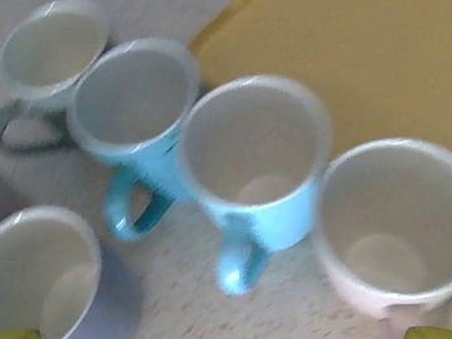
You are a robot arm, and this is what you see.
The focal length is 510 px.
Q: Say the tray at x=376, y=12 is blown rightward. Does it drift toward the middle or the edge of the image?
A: The edge.
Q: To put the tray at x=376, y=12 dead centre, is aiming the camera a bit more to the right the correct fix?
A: Yes.
